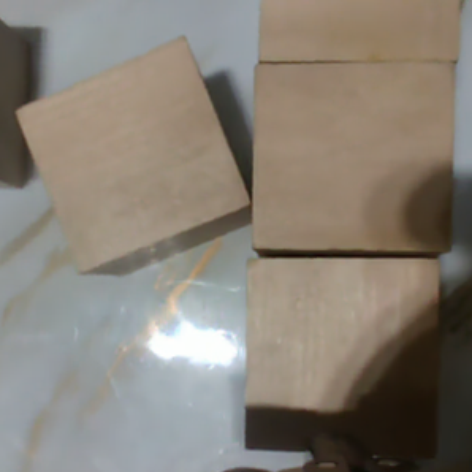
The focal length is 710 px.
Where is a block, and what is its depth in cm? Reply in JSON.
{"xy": [342, 346], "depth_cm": 22.1}
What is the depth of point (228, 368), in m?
0.28
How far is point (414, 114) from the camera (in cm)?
21.8
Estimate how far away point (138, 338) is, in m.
0.29
